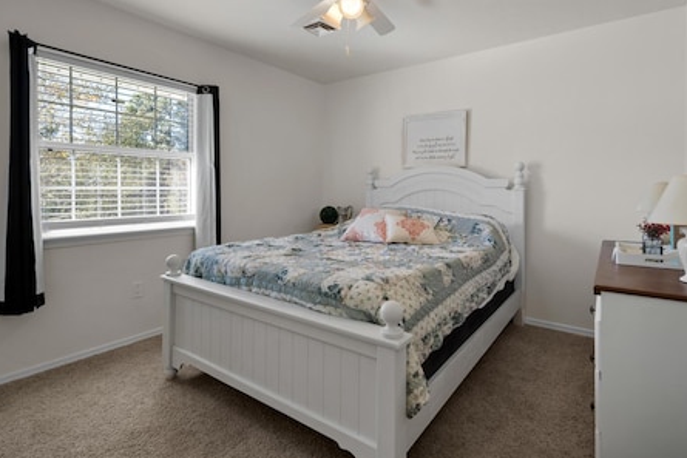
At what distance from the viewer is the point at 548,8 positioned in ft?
7.86

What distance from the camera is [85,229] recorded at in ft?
8.82

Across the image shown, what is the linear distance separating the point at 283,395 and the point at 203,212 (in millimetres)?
1806

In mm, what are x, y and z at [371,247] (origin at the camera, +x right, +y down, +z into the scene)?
(198, 113, 2667)

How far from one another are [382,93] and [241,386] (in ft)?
9.73

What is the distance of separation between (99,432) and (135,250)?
1295mm

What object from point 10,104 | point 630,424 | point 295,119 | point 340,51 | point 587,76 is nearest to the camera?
point 630,424

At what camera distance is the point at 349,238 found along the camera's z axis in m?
2.97

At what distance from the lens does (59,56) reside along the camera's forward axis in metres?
2.35

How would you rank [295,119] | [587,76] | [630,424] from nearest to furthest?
1. [630,424]
2. [587,76]
3. [295,119]

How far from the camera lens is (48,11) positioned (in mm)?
2299

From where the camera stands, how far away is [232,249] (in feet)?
7.86

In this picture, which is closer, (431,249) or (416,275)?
(416,275)

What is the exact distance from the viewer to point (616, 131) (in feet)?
8.63

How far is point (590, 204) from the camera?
2785 mm

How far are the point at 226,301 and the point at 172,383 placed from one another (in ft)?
2.37

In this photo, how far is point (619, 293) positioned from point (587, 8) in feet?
7.21

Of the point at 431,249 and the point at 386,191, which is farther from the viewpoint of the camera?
the point at 386,191

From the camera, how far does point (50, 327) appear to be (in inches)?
98.4

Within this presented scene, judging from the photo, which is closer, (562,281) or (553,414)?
(553,414)

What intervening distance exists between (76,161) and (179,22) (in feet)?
3.98

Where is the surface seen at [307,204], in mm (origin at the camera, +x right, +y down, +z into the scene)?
(-380, -294, 4253)

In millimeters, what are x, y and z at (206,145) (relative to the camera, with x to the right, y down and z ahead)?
(-1098, -687, 3108)
